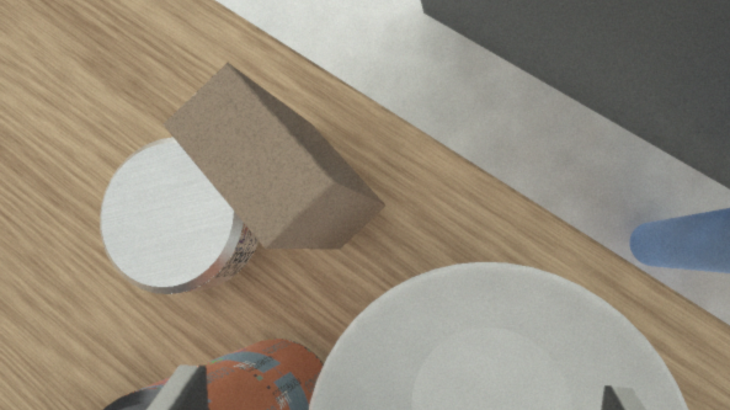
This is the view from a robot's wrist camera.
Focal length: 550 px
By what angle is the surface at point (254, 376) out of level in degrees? 90°.
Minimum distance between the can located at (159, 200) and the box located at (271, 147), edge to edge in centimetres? 1 centimetre.
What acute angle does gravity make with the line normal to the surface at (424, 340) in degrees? 45°.
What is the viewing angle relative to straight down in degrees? 13°.
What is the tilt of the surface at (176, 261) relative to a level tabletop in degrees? 0°.
